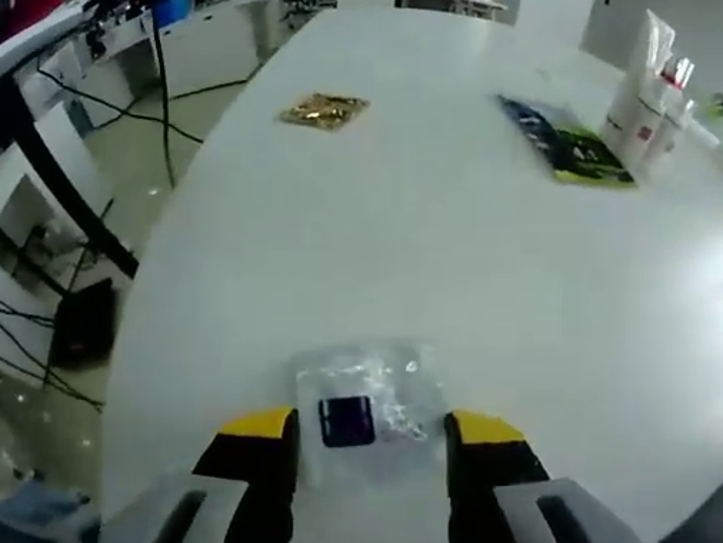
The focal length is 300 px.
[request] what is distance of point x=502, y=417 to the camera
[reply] About 12 cm
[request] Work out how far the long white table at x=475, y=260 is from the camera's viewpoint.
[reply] About 16 cm
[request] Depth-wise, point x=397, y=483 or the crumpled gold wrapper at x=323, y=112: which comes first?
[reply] Point x=397, y=483
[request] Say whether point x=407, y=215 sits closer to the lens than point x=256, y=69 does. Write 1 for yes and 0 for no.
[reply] 1
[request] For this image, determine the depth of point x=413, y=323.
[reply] About 14 cm
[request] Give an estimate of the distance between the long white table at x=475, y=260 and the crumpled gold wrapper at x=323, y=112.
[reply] About 20 cm
